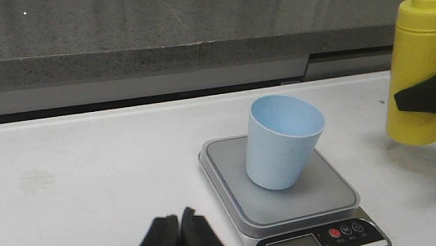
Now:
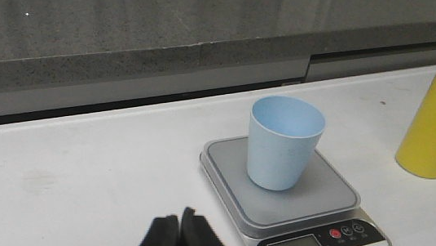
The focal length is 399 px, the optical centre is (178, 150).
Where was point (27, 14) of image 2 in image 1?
[25, 13]
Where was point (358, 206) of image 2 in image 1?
[357, 205]
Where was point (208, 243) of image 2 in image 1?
on the gripper
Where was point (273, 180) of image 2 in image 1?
[272, 179]
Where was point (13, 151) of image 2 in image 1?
[11, 151]
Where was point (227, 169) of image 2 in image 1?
[226, 169]
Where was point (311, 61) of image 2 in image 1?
[310, 60]
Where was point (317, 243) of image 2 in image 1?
[316, 243]
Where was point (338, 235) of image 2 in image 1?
[338, 235]
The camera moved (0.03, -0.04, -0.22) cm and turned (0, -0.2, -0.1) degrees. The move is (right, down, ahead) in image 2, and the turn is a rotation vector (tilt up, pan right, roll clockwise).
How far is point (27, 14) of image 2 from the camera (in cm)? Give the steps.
In image 1: (25, 13)
Lens distortion: small
With the camera's turn undone = (25, 13) rotated by (0, 0.2, 0.1) degrees = (27, 13)
Shift in y = 13 − 14 = -1 px, too small to triangulate
Estimated depth ≈ 63.4 cm
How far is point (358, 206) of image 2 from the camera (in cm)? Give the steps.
In image 1: (357, 205)
Lens distortion: small
With the camera's turn undone = (357, 205) rotated by (0, 0.2, 0.1) degrees = (359, 205)
Shift in x = 359 − 358 = 1 px, too small to triangulate
Estimated depth ≈ 43.2 cm
